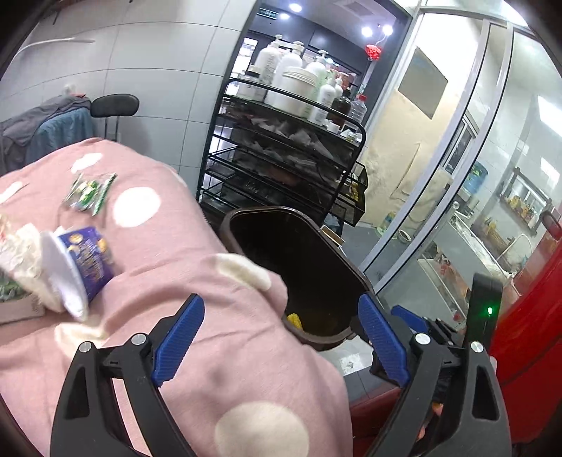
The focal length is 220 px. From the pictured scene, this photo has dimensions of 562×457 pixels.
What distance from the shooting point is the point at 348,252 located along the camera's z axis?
1573 millimetres

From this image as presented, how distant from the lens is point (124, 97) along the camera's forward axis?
0.712 meters

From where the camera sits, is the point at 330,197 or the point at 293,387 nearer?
the point at 293,387

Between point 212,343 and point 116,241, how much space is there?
0.163m

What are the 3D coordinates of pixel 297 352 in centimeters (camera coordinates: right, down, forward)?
(1.4, 10.4, 17.4)

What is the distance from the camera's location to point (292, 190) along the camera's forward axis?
2.312 feet

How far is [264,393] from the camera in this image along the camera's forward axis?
0.124 metres

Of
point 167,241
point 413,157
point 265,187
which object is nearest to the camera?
point 167,241

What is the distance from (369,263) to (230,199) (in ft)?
3.105

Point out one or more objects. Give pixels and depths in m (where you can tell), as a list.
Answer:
- blue cup (76, 267)
- green wrapper (90, 192)
- pink blanket (197, 281): 0.167 m

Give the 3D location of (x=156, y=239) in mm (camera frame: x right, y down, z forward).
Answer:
(-135, 4, 204)

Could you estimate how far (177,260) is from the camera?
181mm

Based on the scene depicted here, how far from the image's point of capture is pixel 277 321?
0.628 ft

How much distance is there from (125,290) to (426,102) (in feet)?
6.649

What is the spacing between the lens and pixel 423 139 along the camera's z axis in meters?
1.447

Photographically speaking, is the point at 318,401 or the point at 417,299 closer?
the point at 318,401

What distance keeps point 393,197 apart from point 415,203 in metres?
0.914

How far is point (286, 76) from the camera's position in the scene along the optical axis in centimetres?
51.8
